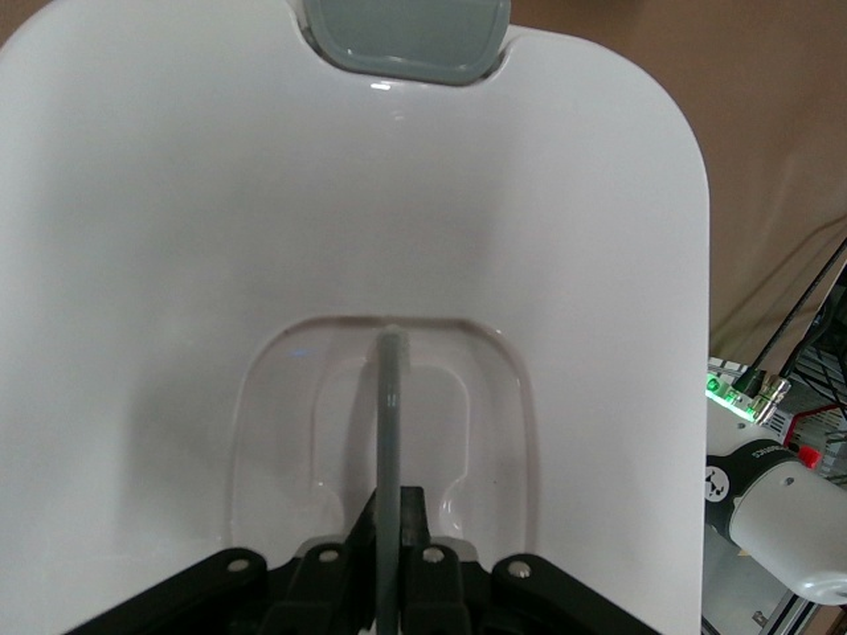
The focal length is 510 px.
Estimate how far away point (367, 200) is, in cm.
18.1
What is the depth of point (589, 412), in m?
0.200
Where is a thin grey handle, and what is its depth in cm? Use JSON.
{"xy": [392, 437], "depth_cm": 15.1}
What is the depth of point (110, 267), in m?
0.168
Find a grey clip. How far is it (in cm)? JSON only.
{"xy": [404, 39], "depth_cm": 17.1}
